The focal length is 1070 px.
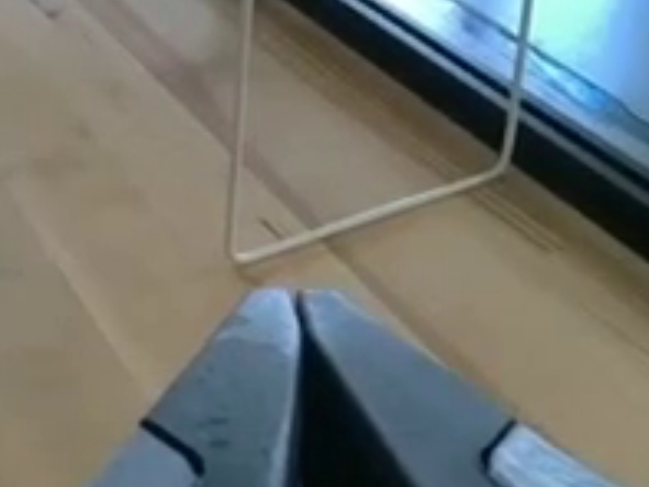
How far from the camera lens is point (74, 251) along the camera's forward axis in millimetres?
368

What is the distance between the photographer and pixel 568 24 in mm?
2513

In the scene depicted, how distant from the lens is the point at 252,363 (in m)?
0.086

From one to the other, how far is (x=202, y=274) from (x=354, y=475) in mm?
286

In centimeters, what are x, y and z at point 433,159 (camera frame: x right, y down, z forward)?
(4.2, -3.4, 43.4)

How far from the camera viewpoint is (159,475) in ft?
0.221

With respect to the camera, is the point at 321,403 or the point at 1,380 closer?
the point at 321,403

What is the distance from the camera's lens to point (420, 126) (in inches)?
17.87

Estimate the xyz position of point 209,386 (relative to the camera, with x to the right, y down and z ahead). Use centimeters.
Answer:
(-0.9, 1.1, 8.1)

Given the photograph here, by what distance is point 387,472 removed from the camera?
74 millimetres

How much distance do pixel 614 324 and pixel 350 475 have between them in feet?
0.974

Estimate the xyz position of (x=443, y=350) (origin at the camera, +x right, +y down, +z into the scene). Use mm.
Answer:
(36, 33, 347)

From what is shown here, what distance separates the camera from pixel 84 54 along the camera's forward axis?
48.2cm

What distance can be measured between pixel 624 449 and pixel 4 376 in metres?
0.182

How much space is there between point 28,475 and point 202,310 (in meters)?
0.084

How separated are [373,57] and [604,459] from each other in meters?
0.234

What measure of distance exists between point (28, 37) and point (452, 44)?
0.652 ft

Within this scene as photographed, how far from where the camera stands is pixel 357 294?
14.37 inches

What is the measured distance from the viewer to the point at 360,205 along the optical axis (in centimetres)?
40.5
